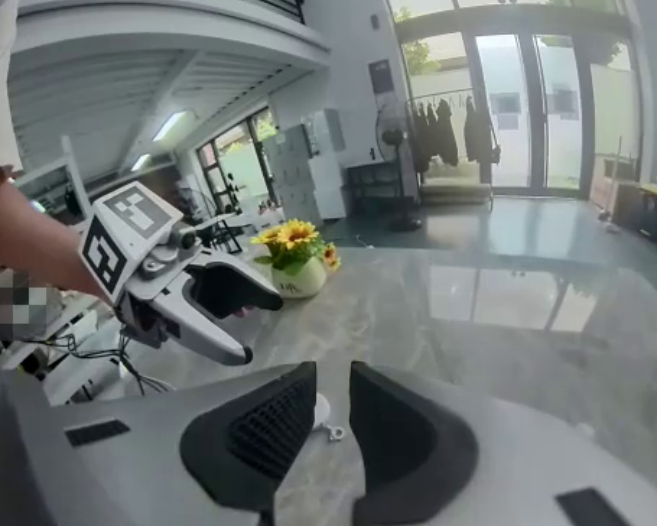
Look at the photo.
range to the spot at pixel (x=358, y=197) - 3.4 m
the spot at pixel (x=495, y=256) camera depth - 0.5 m
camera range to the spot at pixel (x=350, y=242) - 2.6 m
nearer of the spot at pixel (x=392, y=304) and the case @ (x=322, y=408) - the case @ (x=322, y=408)
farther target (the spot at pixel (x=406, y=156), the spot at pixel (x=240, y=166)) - the spot at pixel (x=240, y=166)
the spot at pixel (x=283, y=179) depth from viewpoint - 3.7 m
